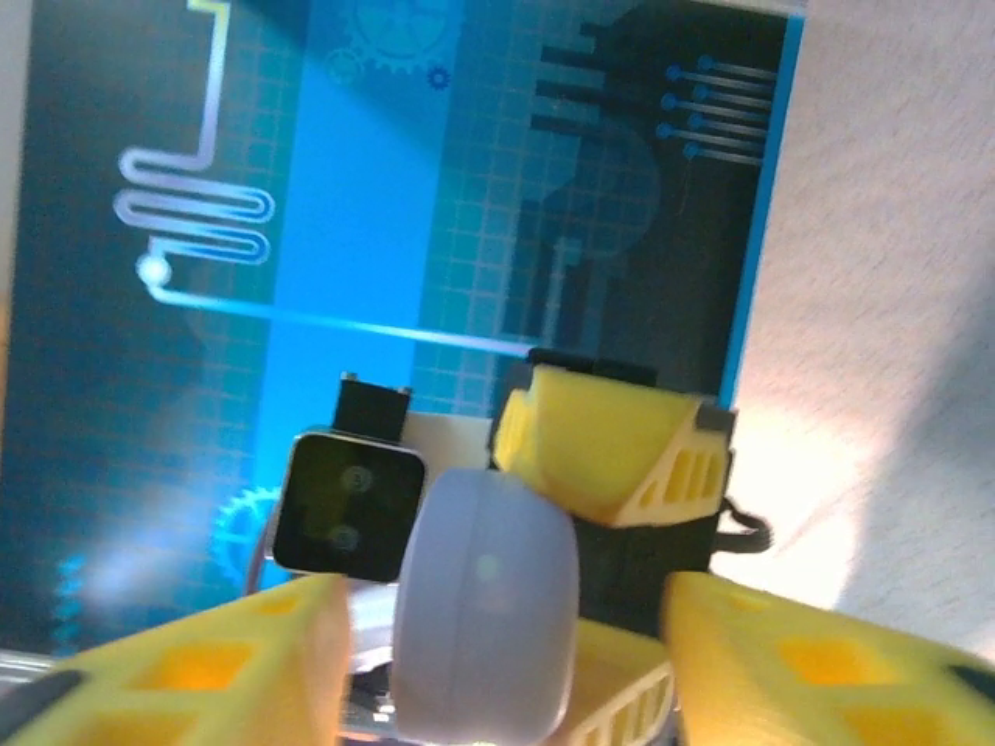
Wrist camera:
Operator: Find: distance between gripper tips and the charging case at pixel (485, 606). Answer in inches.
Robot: 0.5 in
